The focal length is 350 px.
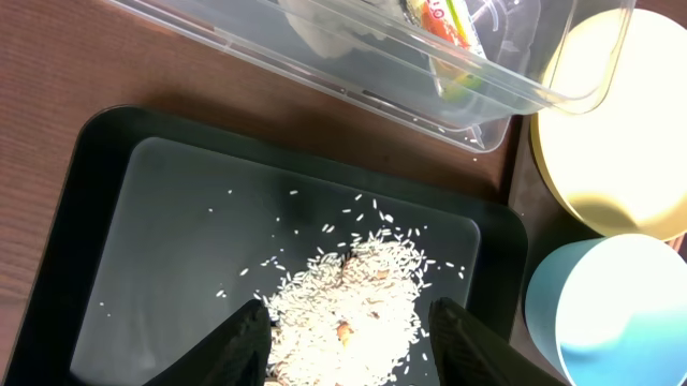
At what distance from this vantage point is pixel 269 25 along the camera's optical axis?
0.23m

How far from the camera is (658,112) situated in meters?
0.29

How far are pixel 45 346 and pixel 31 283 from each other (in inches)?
1.70

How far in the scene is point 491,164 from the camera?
0.876ft

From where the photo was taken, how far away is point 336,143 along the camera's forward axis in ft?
0.80

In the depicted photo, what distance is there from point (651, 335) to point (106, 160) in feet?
1.30

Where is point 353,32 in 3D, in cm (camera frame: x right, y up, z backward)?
(0.4, 7.8, -16.8)

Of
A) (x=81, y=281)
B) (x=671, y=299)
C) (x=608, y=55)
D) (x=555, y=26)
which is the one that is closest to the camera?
(x=608, y=55)

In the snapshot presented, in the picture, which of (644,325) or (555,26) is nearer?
(555,26)

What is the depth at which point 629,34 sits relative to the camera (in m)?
0.28

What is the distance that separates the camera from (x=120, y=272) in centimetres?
21.4

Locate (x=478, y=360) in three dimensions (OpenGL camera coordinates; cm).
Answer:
(2.4, -3.0, -6.2)

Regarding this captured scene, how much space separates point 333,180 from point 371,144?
1.54 inches

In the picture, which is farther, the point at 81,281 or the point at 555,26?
the point at 555,26

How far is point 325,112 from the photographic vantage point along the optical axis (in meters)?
0.24

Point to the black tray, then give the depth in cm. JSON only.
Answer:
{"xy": [161, 247], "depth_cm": 21.9}

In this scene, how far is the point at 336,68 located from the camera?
23.5 centimetres

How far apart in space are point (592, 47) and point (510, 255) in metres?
0.13
